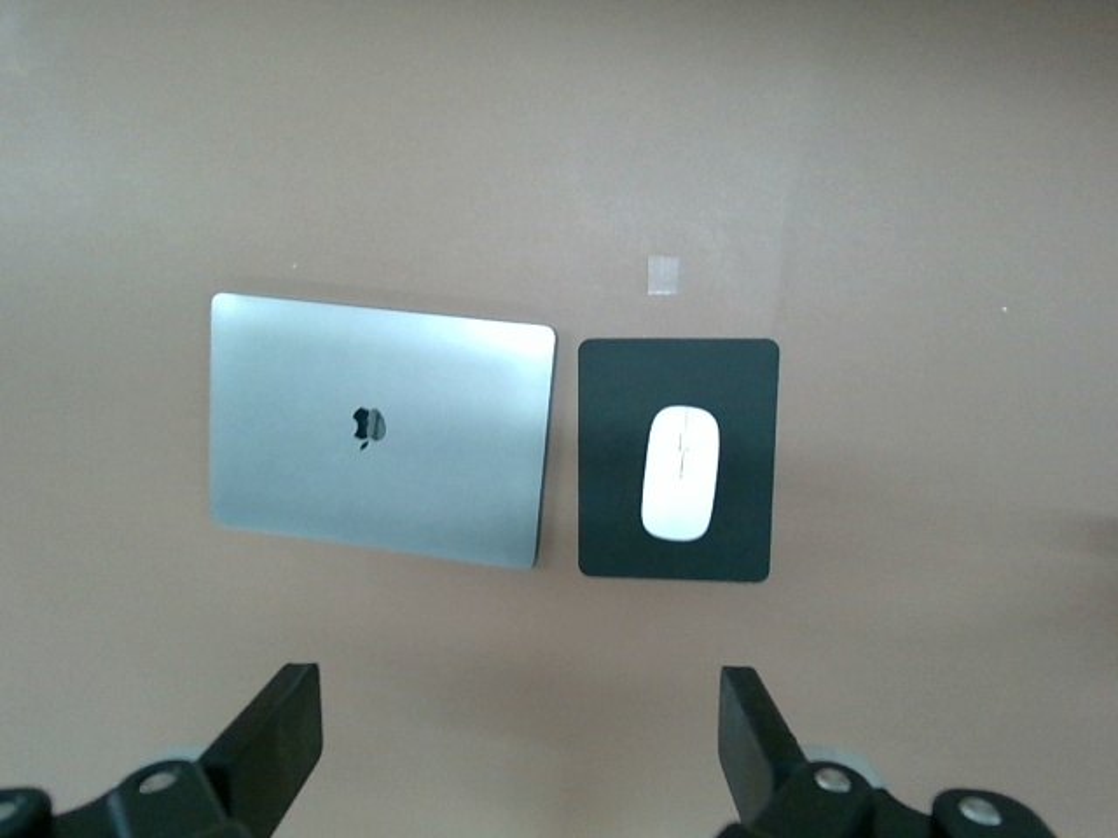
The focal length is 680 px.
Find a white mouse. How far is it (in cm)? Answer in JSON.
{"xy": [682, 463], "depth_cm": 56.9}
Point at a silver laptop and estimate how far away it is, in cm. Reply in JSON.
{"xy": [371, 426], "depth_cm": 58.6}
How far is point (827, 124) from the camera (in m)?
0.513
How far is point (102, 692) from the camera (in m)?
0.677
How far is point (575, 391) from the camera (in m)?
0.570
